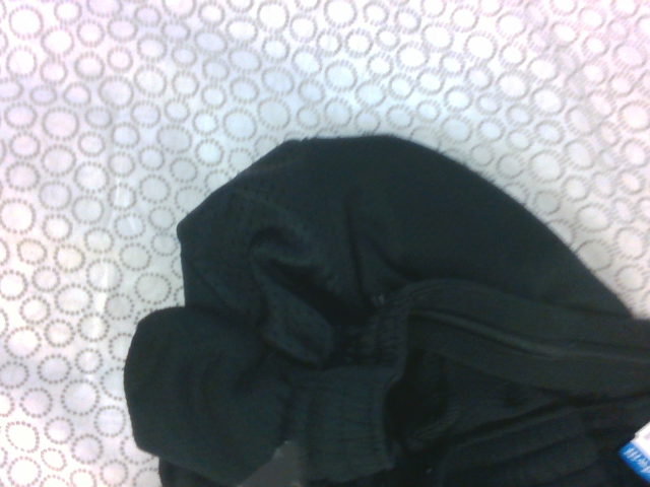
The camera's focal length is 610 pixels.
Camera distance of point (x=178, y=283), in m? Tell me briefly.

Point (x=178, y=283) lies at roughly 0.314 m from the camera.

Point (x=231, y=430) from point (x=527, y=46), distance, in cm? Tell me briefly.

The Euclidean distance from point (x=231, y=430) to point (x=527, y=46) measures 25.4 cm.

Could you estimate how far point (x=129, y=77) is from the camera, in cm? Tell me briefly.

Point (x=129, y=77) is at a depth of 32.6 cm.

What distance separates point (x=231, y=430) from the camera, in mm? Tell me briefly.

Point (x=231, y=430) is at a depth of 248 mm.

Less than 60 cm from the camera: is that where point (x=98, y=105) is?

Yep.

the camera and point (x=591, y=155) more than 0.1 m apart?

Yep.

